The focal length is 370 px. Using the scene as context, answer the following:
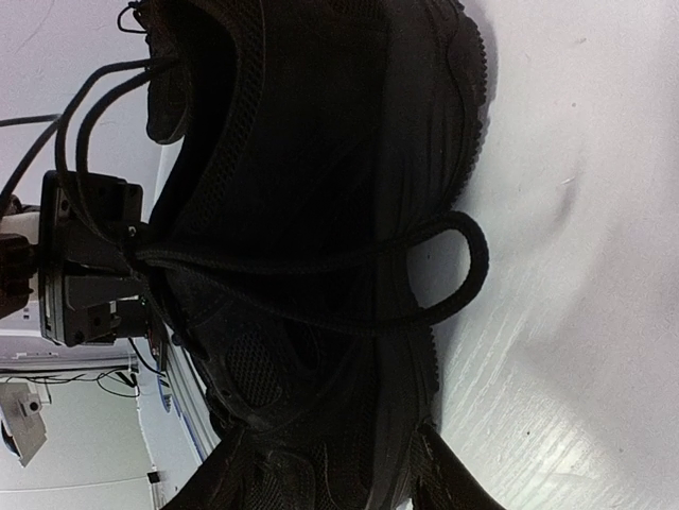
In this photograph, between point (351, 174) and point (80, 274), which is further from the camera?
point (80, 274)

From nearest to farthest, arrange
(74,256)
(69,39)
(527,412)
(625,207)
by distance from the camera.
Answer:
(625,207)
(527,412)
(74,256)
(69,39)

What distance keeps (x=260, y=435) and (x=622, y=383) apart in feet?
0.40

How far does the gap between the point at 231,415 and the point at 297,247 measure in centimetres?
7.0

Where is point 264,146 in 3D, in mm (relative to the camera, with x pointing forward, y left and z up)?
(91, 17, 28)

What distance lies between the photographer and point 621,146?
0.279ft

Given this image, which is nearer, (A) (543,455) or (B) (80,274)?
(A) (543,455)

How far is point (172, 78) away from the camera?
346 mm

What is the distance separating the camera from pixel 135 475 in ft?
4.57

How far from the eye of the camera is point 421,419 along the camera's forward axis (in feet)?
0.44

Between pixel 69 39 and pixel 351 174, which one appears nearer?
pixel 351 174

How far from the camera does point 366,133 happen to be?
0.10 metres

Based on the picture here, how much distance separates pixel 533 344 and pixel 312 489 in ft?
0.31

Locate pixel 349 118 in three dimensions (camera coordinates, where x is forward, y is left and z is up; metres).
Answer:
(0.097, -0.005, 0.038)

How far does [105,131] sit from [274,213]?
0.61 m

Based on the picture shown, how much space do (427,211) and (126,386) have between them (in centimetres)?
91.1

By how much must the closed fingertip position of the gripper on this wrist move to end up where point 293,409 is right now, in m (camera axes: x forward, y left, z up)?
(0.015, 0.015, 0.002)

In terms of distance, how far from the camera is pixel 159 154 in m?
0.60

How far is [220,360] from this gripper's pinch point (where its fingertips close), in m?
0.04

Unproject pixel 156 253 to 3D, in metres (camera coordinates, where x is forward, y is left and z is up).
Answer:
(0.099, 0.052, 0.001)

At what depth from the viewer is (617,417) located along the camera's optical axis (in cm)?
8.3

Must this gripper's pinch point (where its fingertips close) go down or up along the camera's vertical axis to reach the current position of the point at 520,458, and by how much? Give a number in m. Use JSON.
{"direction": "down", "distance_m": 0.024}

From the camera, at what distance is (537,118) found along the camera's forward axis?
4.23 inches

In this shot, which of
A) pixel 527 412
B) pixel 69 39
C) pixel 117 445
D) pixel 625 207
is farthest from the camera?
pixel 117 445

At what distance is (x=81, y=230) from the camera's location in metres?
0.16

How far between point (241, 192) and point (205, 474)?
0.07 m

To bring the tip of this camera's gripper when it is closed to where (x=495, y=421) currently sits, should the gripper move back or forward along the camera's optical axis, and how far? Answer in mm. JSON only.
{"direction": "forward", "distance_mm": 25}
